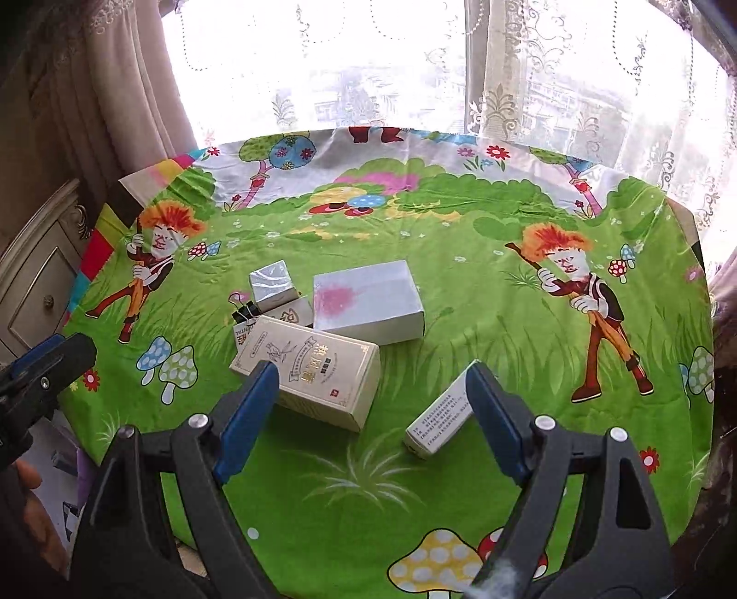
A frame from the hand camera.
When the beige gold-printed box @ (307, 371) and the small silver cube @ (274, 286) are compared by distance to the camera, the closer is the beige gold-printed box.
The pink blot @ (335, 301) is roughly 33 mm across.
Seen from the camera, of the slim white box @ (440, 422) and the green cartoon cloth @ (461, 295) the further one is the green cartoon cloth.
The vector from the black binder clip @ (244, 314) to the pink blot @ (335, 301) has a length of 96 mm.
